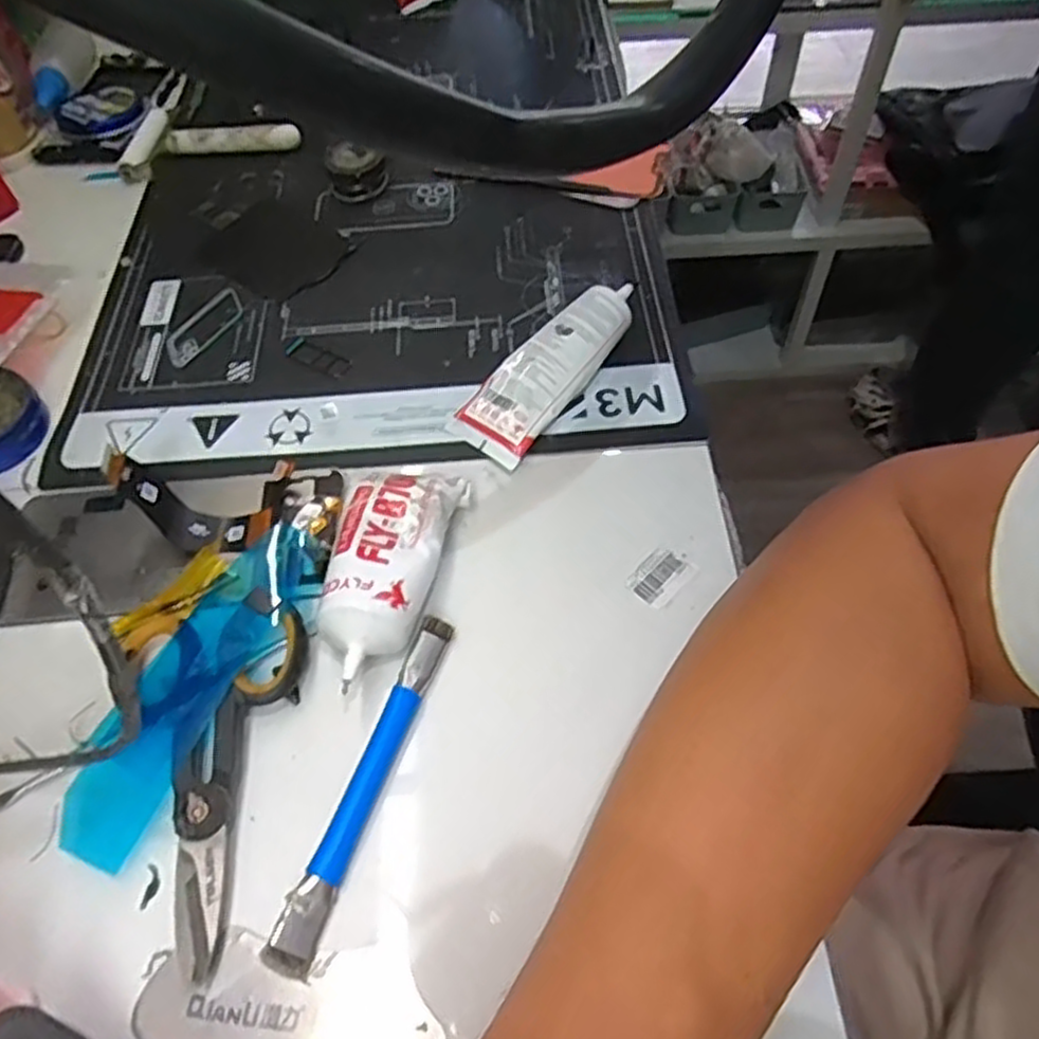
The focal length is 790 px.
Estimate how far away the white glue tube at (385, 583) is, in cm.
34.3
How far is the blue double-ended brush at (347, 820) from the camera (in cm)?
30.3
